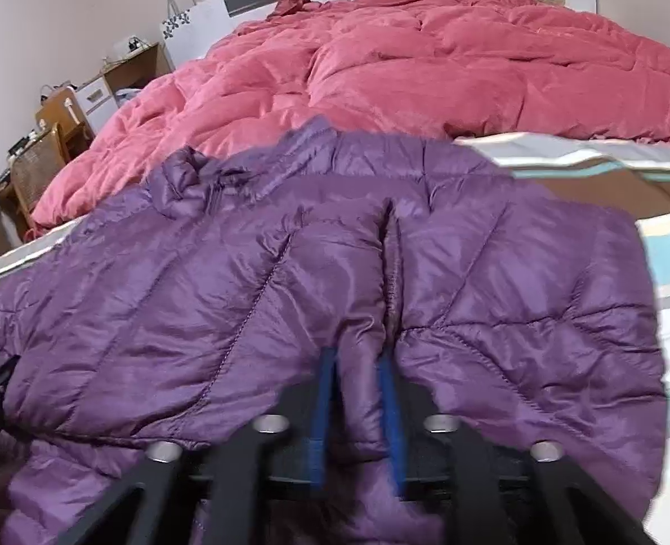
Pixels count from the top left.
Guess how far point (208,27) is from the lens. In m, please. 1.742
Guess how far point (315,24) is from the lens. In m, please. 1.043
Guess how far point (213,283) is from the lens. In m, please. 0.150
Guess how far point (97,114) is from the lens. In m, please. 1.513
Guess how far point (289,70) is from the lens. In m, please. 0.562
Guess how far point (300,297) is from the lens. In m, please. 0.136
